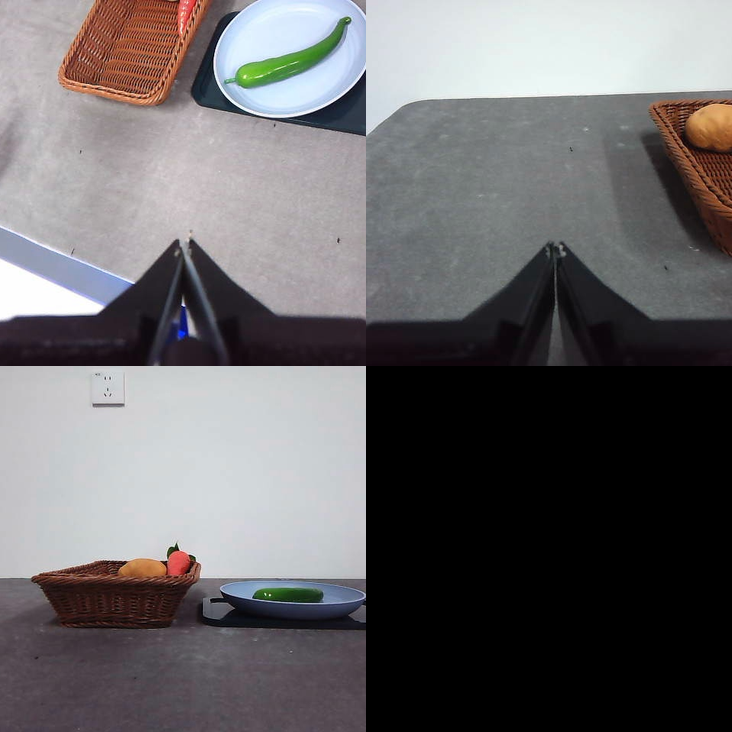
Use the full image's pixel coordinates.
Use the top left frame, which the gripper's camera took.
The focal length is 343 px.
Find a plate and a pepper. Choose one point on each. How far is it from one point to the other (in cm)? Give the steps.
Plate: at (269, 30), depth ≈ 49.6 cm
Pepper: at (286, 62), depth ≈ 43.8 cm
Gap across the image ≈ 6.7 cm
Depth gap = 49.6 − 43.8 = 5.8 cm
Total distance = √(gap across the image² + depth gap²) = √(6.7² + 5.8²) = 8.9 cm
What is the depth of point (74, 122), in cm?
56.4
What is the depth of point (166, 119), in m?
0.508
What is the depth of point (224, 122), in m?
0.478
